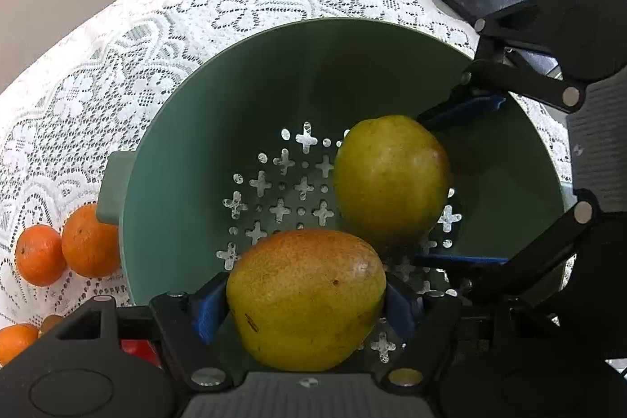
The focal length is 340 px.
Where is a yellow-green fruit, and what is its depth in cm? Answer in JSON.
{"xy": [305, 293], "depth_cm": 11.1}
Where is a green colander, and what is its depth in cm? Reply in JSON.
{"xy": [233, 164], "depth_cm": 19.6}
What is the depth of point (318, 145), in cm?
22.0
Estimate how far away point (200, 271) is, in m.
0.168
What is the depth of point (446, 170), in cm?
16.0
